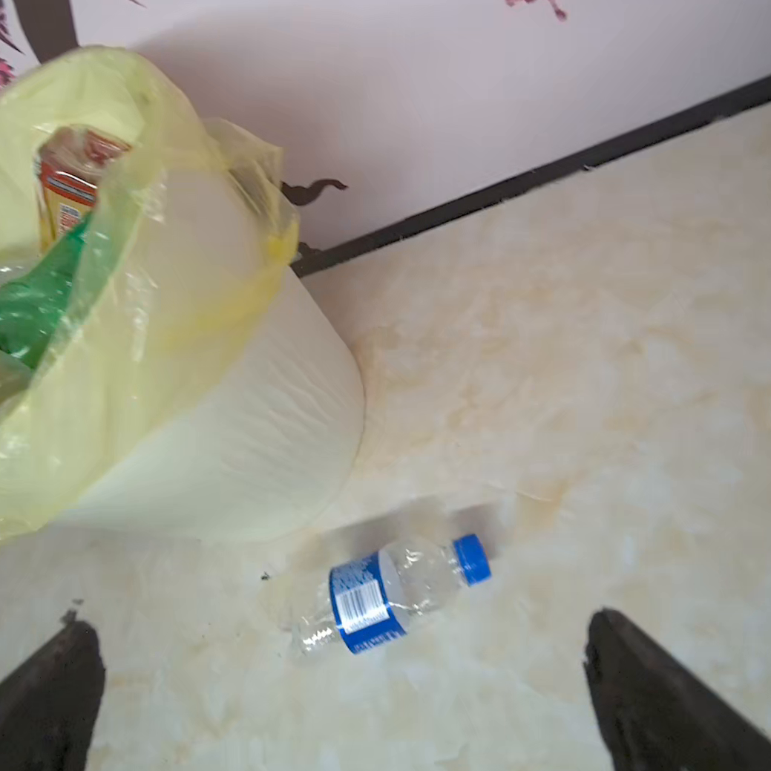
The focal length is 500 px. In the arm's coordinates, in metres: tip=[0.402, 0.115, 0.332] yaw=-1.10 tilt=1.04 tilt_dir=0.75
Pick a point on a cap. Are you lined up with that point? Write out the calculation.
Cap: pixel (469, 547)
Spot straight below the gripper: (532, 649)
Offset right in the image ≈ -0.028 m
Offset up in the image ≈ 0.060 m
Image right, in the arm's axes = (cos(yaw), sin(yaw)) = (cos(-1.10), sin(-1.10)) = (0.454, -0.891)
Image up, in the arm's axes = (-sin(yaw), cos(yaw)) = (0.891, 0.454)
Move = offset right * image right + offset up * image up = -0.028 * (0.454, -0.891) + 0.060 * (0.891, 0.454) = (0.041, 0.052) m
Target = tip + move = (0.402, 0.115) + (0.041, 0.052) = (0.443, 0.167) m
Length of the move = sqrt(0.041^2 + 0.052^2) = 0.066 m
Lined up (within 0.02 m)? 0.066 >= 0.02, so no
